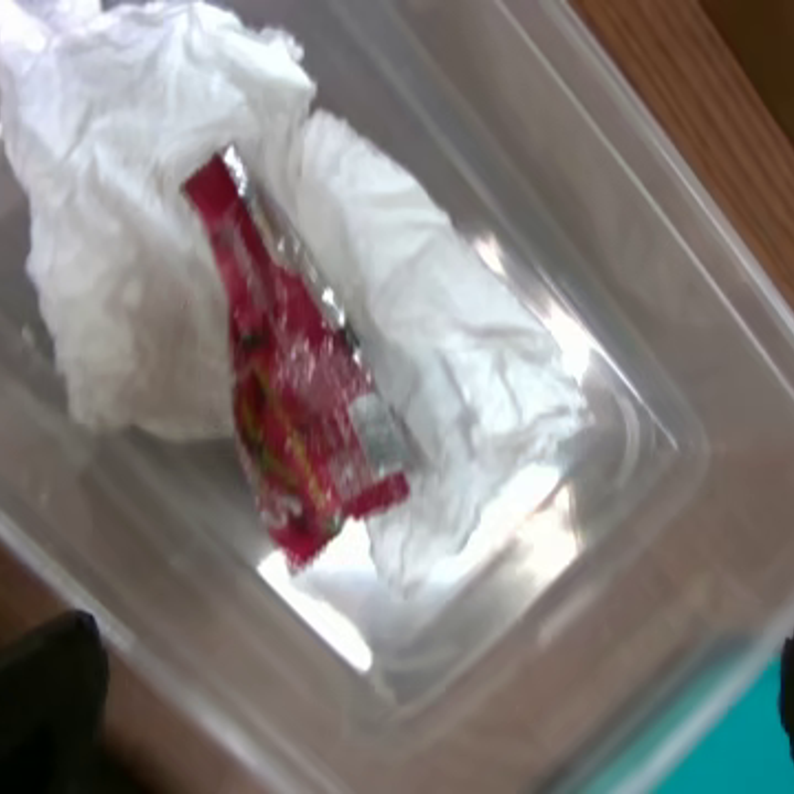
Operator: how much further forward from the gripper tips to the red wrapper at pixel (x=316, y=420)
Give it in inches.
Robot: 5.7 in
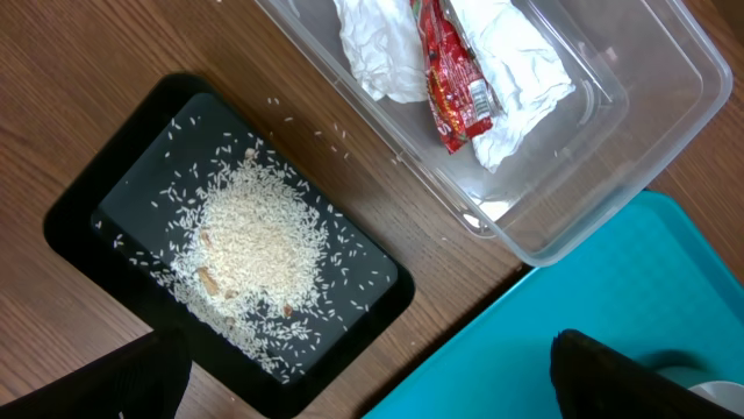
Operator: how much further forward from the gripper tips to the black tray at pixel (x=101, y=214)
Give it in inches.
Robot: 9.2 in
